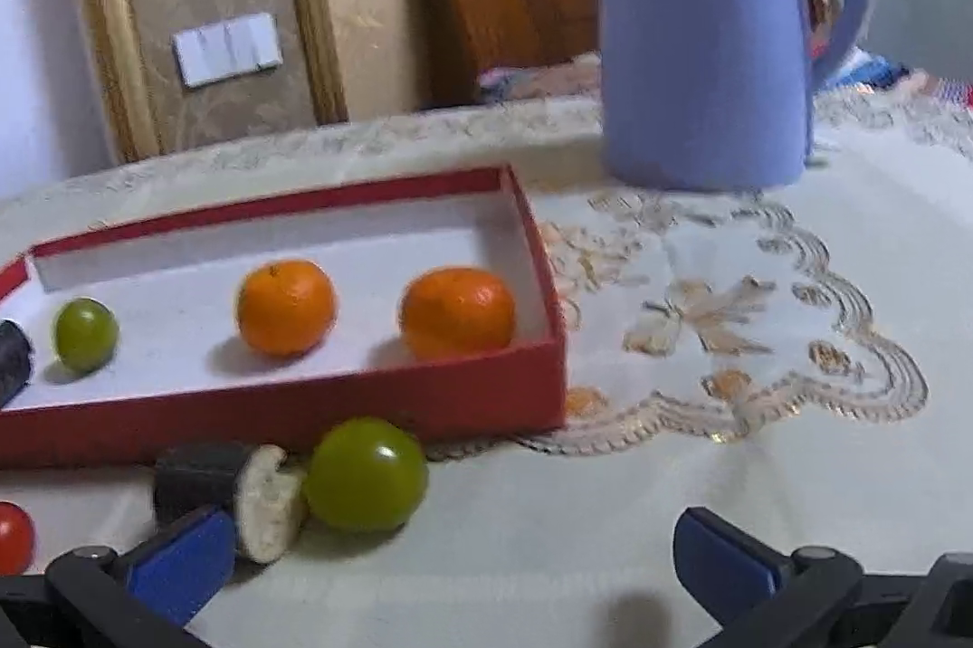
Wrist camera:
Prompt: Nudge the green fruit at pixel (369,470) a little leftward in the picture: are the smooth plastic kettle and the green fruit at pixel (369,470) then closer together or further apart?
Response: further apart

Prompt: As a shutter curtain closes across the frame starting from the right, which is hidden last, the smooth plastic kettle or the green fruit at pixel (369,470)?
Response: the green fruit

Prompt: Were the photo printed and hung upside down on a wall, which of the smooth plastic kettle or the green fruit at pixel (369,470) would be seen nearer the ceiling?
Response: the green fruit

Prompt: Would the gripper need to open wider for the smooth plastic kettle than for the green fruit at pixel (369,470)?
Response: yes

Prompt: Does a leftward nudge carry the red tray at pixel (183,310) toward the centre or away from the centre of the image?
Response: away from the centre

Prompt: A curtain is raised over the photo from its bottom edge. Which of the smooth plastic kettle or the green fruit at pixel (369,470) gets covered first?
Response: the green fruit

